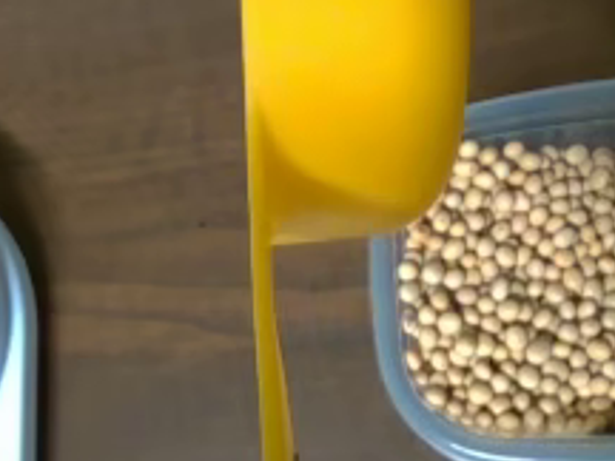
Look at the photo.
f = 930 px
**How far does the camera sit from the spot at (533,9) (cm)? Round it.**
Around 38cm.

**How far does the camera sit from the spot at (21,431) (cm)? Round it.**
Around 36cm.

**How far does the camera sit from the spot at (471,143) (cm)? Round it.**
Around 30cm.

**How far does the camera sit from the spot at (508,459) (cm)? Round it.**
Around 27cm.

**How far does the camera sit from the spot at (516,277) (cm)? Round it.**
Around 29cm.

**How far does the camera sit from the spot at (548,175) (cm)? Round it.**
Around 30cm.

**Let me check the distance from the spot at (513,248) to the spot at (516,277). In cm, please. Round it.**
About 1cm, straight-line.

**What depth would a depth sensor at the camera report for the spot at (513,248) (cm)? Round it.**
30cm from the camera.

